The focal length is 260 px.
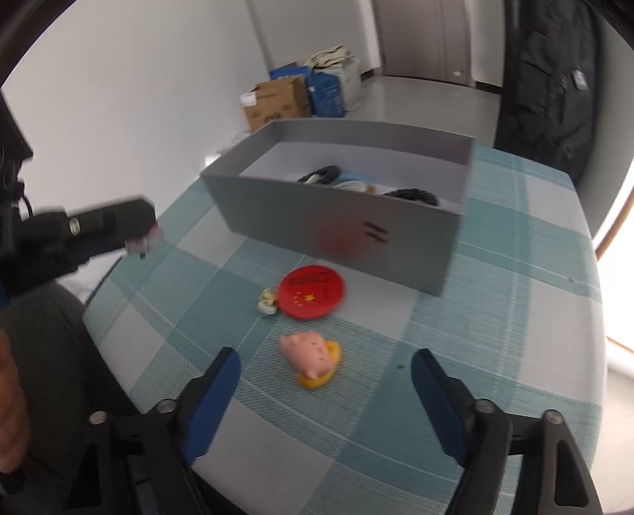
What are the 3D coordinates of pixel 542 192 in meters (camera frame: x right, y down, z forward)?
(0.217, -0.070, 0.183)

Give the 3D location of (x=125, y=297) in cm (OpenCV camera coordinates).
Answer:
(-18.4, 3.3, 20.3)

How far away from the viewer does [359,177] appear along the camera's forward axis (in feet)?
0.737

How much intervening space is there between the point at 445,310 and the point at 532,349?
0.061 metres

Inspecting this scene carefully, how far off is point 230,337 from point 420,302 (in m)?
0.119

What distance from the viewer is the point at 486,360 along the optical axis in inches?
4.41

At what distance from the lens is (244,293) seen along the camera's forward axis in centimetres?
17.7

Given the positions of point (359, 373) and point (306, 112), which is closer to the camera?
point (359, 373)

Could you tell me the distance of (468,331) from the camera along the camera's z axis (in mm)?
125

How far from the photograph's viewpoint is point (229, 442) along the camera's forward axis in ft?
0.363

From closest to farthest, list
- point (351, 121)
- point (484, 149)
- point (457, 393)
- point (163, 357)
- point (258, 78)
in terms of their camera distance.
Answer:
point (457, 393) < point (163, 357) < point (351, 121) < point (484, 149) < point (258, 78)

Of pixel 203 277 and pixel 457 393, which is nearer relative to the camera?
pixel 457 393

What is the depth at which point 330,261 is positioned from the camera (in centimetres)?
17.8

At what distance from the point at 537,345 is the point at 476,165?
0.194 metres

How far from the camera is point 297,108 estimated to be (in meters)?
1.020

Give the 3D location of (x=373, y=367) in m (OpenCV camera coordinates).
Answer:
(0.029, 0.056, 0.126)

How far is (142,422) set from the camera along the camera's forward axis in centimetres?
5.4

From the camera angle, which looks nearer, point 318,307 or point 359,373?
point 359,373

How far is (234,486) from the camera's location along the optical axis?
0.306 feet

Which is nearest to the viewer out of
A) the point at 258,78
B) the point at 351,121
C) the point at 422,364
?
the point at 422,364

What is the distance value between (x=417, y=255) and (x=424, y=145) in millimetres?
98

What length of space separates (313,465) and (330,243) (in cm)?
12.6

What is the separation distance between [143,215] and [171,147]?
1.049 m
